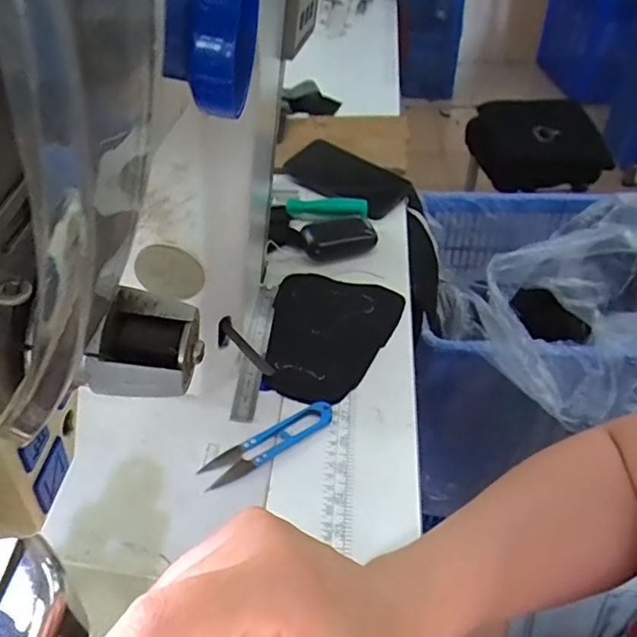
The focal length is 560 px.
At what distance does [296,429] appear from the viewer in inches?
18.06

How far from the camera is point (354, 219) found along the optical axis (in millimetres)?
669

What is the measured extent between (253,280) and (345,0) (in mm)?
1393

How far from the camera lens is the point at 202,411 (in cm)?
46.4

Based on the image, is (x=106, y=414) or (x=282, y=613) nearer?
(x=282, y=613)

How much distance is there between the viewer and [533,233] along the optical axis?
4.142 feet

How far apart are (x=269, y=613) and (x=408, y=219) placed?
59.7cm

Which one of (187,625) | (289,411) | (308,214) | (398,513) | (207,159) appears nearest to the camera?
(187,625)

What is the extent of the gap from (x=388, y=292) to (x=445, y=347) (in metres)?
0.238

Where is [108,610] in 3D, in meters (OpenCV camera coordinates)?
(-0.129, 0.180, 0.344)

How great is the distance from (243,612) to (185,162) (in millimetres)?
236

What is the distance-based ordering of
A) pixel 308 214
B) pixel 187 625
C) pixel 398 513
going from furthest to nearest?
pixel 308 214, pixel 398 513, pixel 187 625

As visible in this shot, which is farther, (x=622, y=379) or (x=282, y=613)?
(x=622, y=379)

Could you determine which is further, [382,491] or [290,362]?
[290,362]

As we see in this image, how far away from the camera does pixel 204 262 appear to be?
37.9 cm

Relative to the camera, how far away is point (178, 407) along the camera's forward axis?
0.461 meters

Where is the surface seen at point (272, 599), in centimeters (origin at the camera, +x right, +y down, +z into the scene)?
(-1.4, 8.8, 17.5)

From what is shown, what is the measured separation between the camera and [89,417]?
440mm

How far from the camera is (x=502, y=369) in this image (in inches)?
29.78

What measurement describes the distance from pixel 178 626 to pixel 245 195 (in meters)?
0.260

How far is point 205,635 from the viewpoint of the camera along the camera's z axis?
0.168 m

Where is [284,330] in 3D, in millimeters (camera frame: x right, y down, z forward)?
(-32, 11, 535)

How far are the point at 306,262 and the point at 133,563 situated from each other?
361 millimetres
